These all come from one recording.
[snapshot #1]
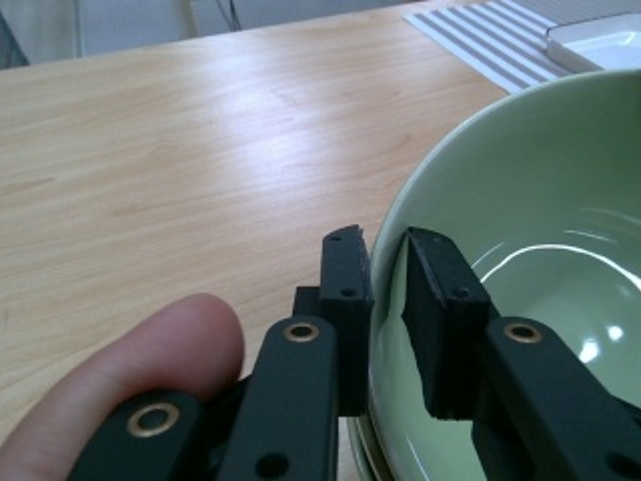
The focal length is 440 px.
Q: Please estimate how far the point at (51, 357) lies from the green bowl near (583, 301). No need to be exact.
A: 237mm.
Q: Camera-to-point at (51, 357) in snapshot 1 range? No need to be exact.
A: 214mm.
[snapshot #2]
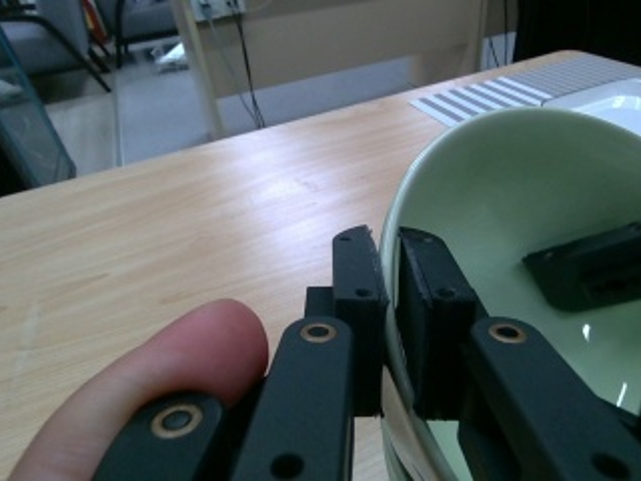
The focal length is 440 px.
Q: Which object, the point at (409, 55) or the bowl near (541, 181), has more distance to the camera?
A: The point at (409, 55).
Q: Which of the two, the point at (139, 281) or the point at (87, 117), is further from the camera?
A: The point at (87, 117).
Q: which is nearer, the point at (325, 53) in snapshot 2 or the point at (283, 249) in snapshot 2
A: The point at (283, 249) in snapshot 2.
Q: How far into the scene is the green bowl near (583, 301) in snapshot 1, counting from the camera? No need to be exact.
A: 159mm.
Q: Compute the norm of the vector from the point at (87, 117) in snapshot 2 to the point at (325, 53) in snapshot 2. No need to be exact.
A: 1630mm.
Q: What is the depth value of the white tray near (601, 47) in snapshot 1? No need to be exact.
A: 426mm.
